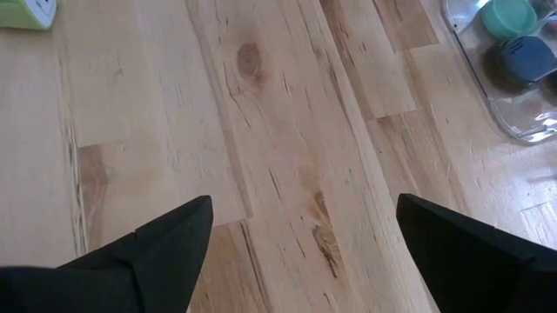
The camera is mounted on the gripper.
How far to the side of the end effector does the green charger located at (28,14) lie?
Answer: The left/right gap between the gripper fingers and the green charger located at (28,14) measures 15.6cm left.
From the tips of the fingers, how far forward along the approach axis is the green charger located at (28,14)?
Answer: The along-axis distance from the fingertips to the green charger located at (28,14) works out to 8.0cm.
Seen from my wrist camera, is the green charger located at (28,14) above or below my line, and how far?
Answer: The up/down move of the end effector in its own frame that lines it up with the green charger located at (28,14) is 7.6cm up.
